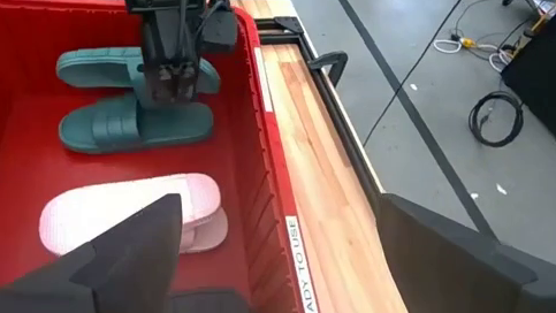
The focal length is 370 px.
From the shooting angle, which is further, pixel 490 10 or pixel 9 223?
pixel 490 10

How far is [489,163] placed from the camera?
6.554ft

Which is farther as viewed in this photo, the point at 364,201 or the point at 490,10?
the point at 490,10

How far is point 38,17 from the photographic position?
0.516 metres

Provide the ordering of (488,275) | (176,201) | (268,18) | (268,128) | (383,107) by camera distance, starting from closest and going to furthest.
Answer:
(488,275)
(176,201)
(268,128)
(268,18)
(383,107)

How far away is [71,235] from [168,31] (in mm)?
294

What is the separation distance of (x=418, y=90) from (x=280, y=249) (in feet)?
6.763

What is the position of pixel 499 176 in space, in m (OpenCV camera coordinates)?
(1.116, 0.100, 1.962)

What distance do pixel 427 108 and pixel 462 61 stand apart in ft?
1.956

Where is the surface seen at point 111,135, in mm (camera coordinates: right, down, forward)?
(-270, -34, 579)

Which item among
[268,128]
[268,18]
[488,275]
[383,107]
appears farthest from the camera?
[383,107]

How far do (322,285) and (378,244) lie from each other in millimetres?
128

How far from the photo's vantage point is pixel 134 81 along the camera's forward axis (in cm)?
52.6

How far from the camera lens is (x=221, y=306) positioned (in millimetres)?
454

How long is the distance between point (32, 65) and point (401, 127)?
70.51 inches

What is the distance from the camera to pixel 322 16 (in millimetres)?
2456

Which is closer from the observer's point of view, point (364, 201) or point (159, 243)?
point (159, 243)

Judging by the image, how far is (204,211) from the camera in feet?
1.630

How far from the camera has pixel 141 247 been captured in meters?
0.071

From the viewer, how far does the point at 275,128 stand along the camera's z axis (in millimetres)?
475

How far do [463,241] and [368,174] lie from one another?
64.8cm

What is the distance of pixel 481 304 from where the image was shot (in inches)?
2.79

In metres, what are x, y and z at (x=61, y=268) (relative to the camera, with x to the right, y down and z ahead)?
(-0.036, 0.019, 0.060)
